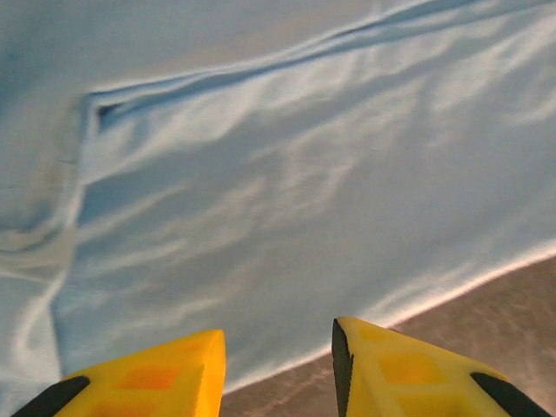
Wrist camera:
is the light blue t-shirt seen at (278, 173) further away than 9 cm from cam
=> Yep
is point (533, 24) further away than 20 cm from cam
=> Nope
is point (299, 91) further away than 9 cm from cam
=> Yep
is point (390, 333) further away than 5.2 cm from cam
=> Yep
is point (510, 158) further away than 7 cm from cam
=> Yep
